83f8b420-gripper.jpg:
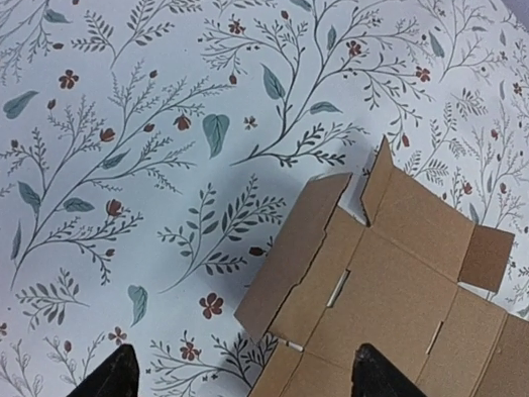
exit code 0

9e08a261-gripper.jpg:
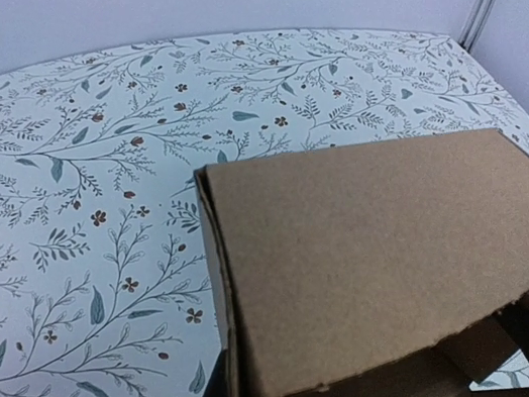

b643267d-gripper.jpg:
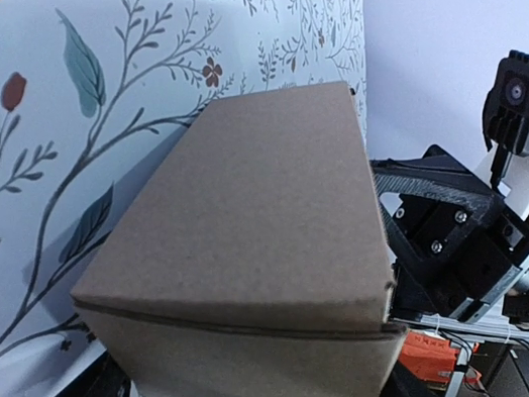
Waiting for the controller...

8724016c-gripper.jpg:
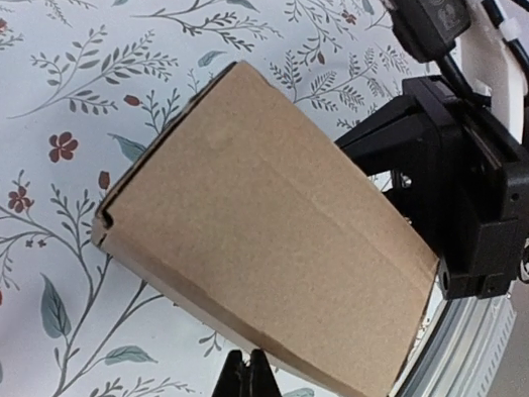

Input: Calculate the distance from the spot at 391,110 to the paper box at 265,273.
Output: 9.7 cm.
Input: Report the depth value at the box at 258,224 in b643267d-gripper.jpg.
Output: 7.2 cm.
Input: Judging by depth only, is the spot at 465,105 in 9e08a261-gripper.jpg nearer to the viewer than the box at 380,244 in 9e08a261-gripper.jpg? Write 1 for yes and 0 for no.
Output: 0
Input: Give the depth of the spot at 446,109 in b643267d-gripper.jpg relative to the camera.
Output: 53.2 cm.
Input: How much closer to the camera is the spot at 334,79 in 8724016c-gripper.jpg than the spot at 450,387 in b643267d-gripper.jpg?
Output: 41.5 cm.
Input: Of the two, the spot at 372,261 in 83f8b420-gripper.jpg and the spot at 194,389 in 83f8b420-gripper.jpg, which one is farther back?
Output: The spot at 372,261 in 83f8b420-gripper.jpg.
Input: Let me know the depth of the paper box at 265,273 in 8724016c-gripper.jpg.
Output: 8.9 cm.
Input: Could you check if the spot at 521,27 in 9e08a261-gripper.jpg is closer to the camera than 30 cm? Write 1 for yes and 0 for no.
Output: 0
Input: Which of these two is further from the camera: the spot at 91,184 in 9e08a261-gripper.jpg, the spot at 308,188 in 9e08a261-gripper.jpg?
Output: The spot at 91,184 in 9e08a261-gripper.jpg.
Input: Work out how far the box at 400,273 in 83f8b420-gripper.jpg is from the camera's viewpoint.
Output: 25.2 cm.
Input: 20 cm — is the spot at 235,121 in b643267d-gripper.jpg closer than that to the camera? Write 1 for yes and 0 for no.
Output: 1
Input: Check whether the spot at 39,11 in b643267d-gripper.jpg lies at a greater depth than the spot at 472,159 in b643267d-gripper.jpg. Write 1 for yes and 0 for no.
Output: 0
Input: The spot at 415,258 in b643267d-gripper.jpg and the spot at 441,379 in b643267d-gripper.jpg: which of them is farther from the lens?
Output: The spot at 441,379 in b643267d-gripper.jpg.
